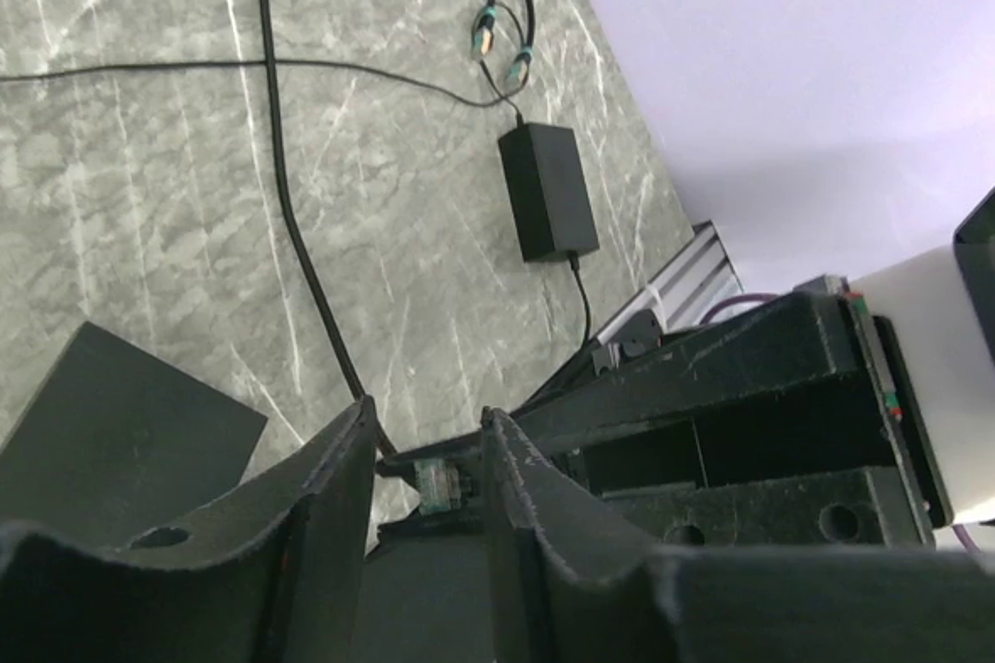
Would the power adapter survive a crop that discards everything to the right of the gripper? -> no
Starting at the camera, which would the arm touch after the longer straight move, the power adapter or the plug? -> the power adapter
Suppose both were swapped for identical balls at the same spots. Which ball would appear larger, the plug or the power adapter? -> the plug
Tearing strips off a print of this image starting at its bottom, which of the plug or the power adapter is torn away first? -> the plug
